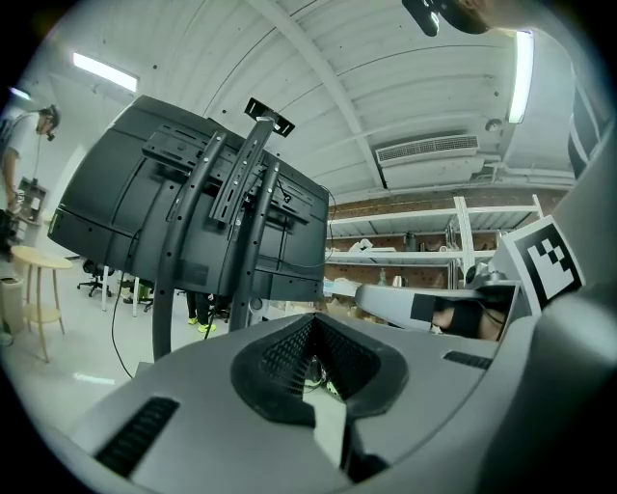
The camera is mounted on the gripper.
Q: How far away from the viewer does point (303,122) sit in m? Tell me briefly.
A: Approximately 1.51 metres.
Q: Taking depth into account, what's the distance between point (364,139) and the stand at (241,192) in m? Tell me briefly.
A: It's about 1.71 metres.
